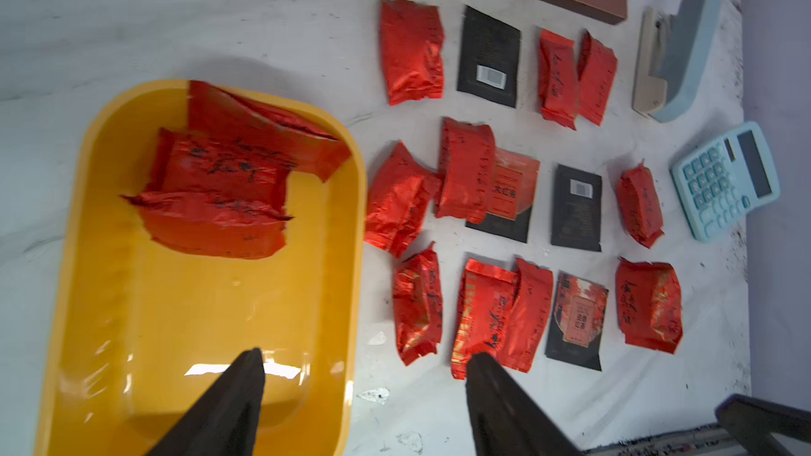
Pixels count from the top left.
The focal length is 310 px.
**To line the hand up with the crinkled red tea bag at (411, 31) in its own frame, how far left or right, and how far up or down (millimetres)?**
39 millimetres right, then 85 millimetres up.

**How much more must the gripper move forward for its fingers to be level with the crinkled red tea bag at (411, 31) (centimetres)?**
24.9 centimetres.

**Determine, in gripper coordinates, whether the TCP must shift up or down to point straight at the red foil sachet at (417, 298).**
Down.

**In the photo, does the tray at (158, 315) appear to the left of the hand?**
Yep.

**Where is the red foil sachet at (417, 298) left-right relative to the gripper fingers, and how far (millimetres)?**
42 millimetres right.

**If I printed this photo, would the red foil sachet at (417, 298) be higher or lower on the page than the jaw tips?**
Higher.

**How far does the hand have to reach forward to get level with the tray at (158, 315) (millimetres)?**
103 millimetres.

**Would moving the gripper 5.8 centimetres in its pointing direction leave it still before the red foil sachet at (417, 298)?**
Yep.

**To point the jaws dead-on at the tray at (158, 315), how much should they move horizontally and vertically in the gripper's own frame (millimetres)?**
155 millimetres left, then 89 millimetres down.

